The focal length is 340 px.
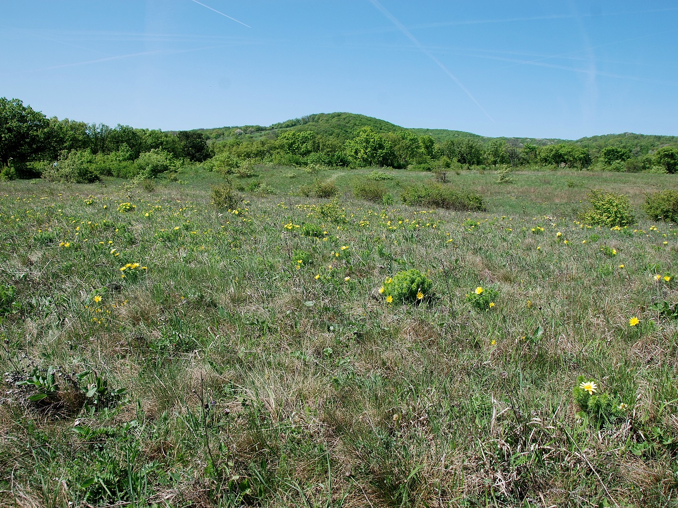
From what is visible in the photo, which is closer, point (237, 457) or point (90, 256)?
point (237, 457)

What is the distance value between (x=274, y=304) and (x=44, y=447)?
191 cm

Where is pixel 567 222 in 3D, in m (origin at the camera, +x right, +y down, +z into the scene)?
(8.26, -1.13, 11.99)

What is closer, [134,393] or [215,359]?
[134,393]

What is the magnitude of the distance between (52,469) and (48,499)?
17 cm

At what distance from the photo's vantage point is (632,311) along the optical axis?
3186mm

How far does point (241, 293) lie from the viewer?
3.79 metres

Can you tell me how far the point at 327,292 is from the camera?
3.87m

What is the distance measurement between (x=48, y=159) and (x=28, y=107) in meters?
5.89

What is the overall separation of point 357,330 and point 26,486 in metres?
2.15

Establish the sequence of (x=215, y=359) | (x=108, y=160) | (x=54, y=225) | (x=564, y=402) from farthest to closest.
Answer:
(x=108, y=160), (x=54, y=225), (x=215, y=359), (x=564, y=402)

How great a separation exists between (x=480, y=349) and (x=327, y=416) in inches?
55.9

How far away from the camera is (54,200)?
42.6ft

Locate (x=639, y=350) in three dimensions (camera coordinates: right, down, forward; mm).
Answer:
(2352, 752, 2584)

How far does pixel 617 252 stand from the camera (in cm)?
587

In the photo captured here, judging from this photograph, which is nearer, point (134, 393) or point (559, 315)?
point (134, 393)

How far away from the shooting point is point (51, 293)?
12.4ft

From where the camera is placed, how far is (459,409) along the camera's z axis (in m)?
2.03

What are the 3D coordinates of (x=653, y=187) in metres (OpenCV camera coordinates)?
(32.73, -6.94, 34.35)

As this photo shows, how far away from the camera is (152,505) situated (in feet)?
5.12

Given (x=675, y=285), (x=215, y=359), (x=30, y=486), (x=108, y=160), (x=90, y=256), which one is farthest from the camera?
(x=108, y=160)

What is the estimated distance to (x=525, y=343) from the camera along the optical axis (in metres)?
2.65

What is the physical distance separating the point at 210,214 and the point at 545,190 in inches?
1413
